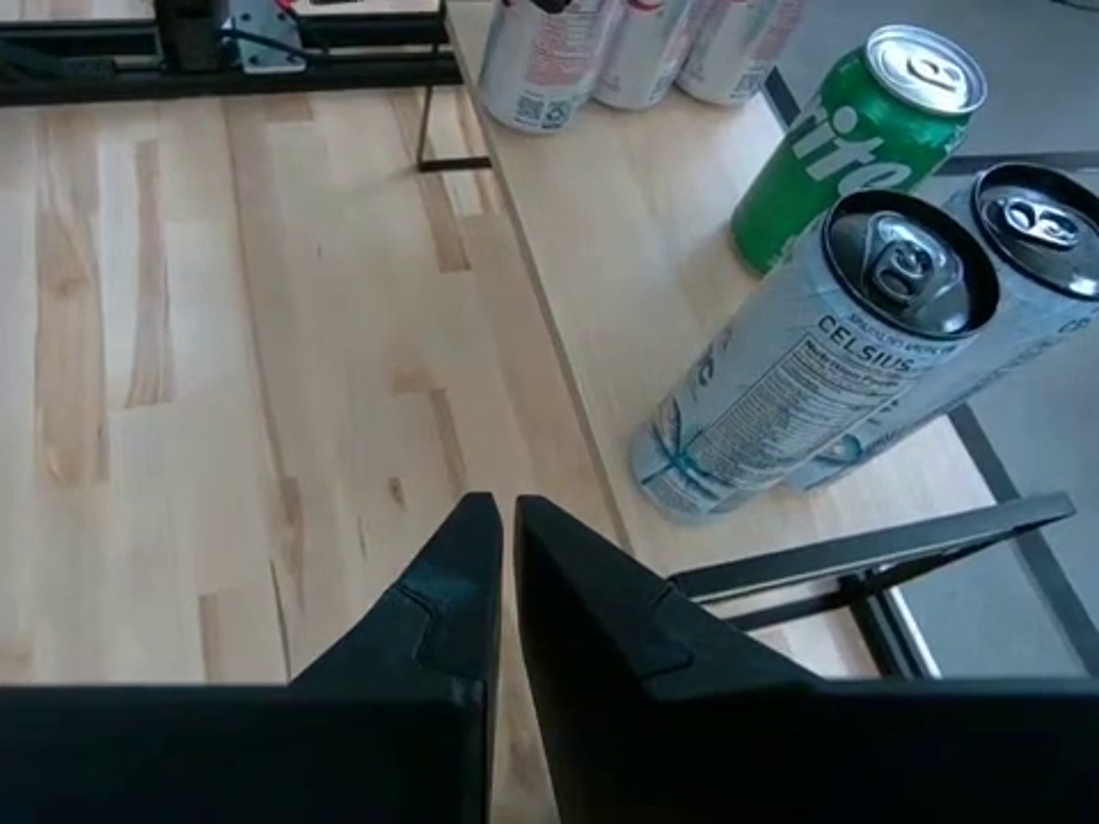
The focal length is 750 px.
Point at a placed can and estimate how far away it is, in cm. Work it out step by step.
Location: (550, 35)
Opposite edges: (485, 46), (597, 72)
Apparent size = √((597 − 485)² + (72 − 46)²) = 115 px
Physical size ≈ 6.4 cm
Depth = focal length × physical size ÷ apparent size = 750 × 6.4 ÷ 115 = 41.7 cm
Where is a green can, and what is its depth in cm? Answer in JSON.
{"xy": [880, 127], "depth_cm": 31.4}
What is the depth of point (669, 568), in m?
0.323
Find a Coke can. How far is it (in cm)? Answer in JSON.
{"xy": [646, 53], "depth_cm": 41.7}
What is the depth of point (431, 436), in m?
0.499
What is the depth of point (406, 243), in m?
0.572
